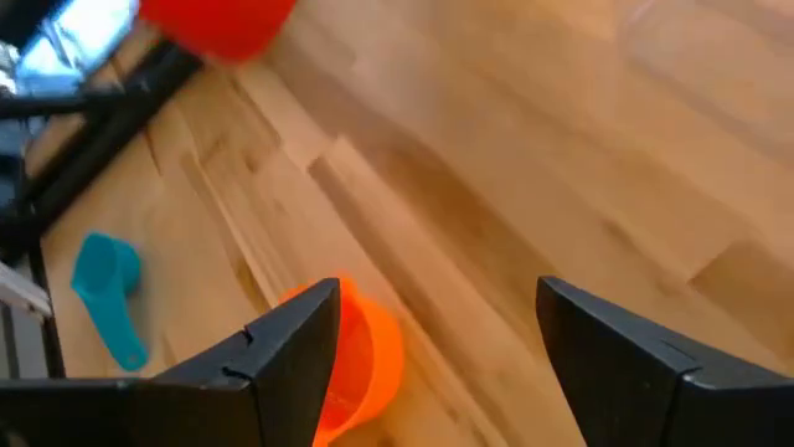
| the blue cup at (106, 278) horizontal side vs hand | left |
| the blue cup at (106, 278) approach-axis distance ahead of gripper (mm) | 234 |
